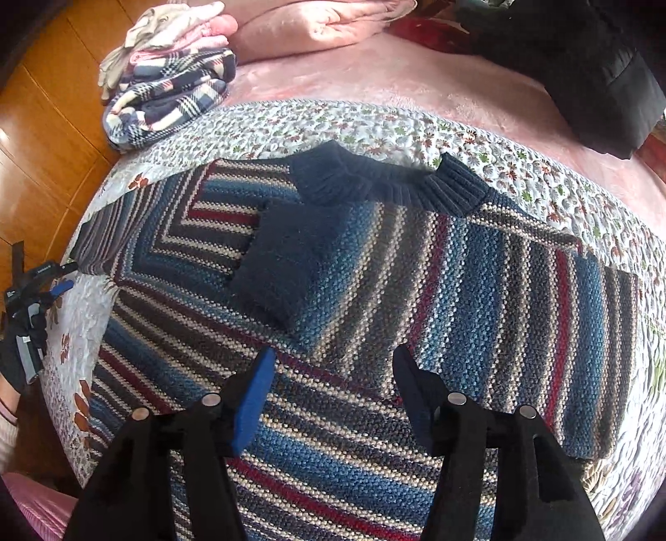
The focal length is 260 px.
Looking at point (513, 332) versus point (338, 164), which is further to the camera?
point (338, 164)

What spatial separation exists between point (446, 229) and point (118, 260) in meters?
0.37

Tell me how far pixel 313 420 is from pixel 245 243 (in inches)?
6.07

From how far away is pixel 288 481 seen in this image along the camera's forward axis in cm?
13.8

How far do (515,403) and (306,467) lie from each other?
0.479ft

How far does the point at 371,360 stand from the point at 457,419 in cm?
8.9

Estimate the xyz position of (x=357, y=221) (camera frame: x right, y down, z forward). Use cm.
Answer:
(1.8, -4.7, 18.7)

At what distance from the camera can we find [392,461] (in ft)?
0.44

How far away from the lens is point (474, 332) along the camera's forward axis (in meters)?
0.15

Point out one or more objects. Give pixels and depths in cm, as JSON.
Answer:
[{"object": "collar", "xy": [386, 178], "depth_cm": 20.9}]

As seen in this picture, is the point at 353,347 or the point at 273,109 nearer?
the point at 353,347

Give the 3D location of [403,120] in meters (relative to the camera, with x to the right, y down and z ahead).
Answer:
(0.082, -0.190, 0.248)

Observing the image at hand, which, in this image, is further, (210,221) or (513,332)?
(210,221)

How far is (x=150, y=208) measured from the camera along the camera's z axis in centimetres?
27.5

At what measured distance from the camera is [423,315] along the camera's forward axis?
0.517 ft

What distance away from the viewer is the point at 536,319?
134mm

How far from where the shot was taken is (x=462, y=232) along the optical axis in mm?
169

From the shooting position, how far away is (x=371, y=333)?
0.526ft
